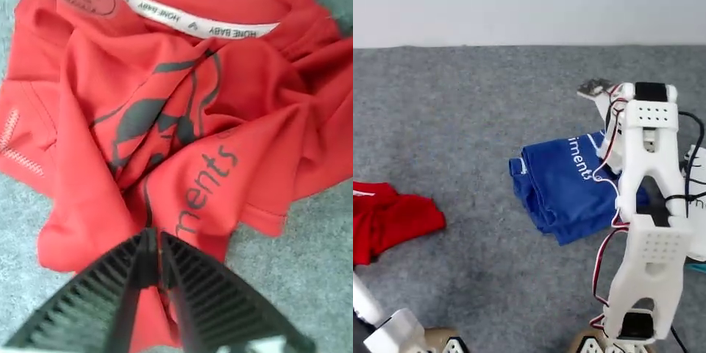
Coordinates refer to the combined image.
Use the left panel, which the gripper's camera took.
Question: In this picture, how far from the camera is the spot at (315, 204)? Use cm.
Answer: It's roughly 21.9 centimeters from the lens.

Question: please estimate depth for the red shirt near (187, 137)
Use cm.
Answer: It's roughly 20.9 centimeters from the lens.

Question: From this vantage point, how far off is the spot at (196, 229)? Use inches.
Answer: The depth is 7.7 inches.

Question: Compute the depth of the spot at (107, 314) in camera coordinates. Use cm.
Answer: Close to 8.6 centimeters.

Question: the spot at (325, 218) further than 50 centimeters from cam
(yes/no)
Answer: no

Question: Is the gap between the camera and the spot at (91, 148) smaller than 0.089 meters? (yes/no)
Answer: no

